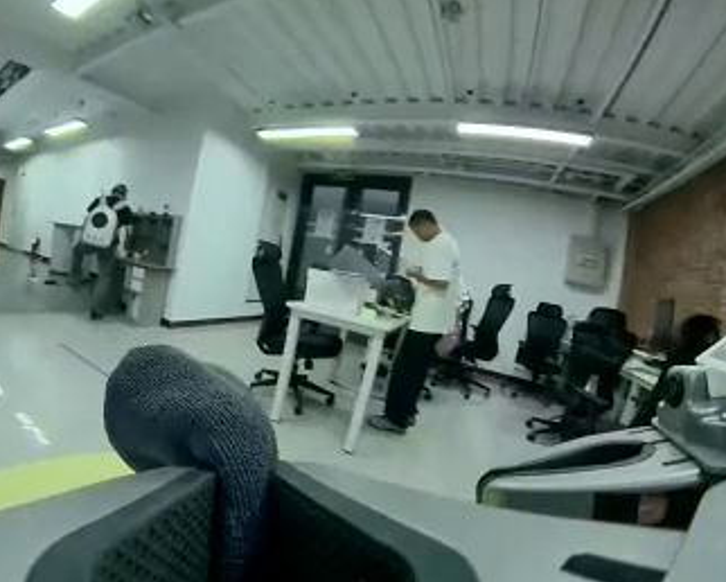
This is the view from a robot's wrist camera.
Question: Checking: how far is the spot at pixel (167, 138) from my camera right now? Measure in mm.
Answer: Somewhere near 3554 mm.

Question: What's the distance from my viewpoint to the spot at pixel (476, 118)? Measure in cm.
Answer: Estimated at 349.9 cm.

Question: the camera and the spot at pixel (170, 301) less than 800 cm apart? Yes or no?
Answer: yes

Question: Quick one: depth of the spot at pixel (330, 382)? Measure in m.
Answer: About 3.037 m from the camera.

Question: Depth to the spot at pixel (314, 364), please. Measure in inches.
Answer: Roughly 135.5 in from the viewpoint.

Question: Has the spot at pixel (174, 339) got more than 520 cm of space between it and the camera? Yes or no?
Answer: no

